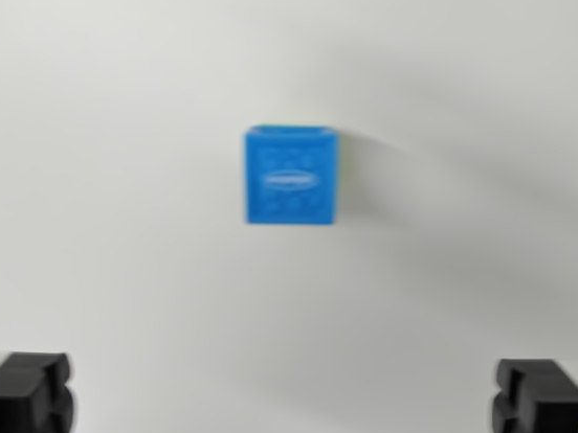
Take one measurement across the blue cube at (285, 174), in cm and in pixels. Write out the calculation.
Actual span ≈ 5.1 cm
Opposite edges: (246, 174), (336, 174)
Span in pixels = 336 − 246 = 90 px
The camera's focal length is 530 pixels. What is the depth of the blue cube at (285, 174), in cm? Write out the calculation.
Depth = focal length × actual span / span in pixels = 530 × 5.1 / 90 = 30.0 cm
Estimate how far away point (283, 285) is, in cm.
43.2
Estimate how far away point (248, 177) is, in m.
0.298
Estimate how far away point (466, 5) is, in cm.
37.0
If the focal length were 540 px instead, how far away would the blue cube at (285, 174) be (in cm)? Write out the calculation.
Depth = focal length × actual span / span in pixels = 540 × 5.1 / 90 = 30.6 cm
